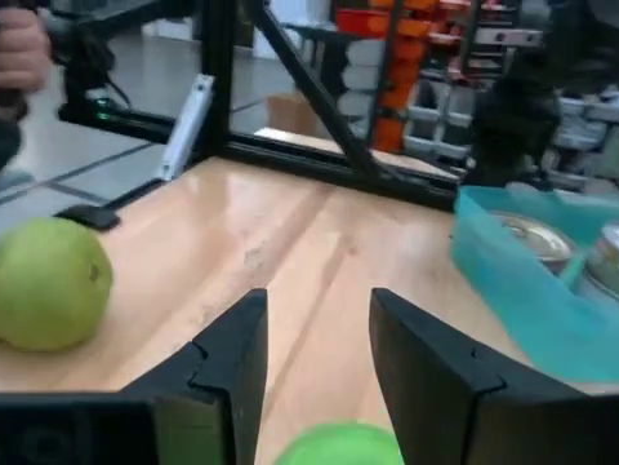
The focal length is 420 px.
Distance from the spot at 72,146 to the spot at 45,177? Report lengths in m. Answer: Around 0.57 m, point to point.
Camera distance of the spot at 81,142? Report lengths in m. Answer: It's roughly 2.86 m from the lens.
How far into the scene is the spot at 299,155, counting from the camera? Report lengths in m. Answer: Somewhere near 0.60 m.
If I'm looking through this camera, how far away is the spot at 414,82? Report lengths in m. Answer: Approximately 2.35 m.
